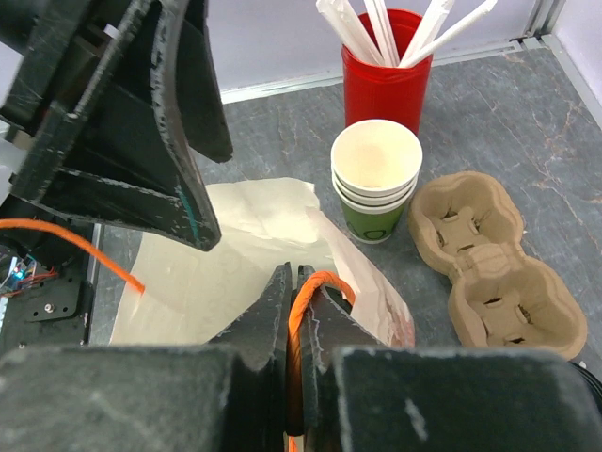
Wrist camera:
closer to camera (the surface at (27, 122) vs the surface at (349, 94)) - the surface at (27, 122)
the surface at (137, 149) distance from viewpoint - 155 millimeters
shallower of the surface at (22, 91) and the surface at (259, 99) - the surface at (22, 91)
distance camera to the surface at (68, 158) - 151 millimeters
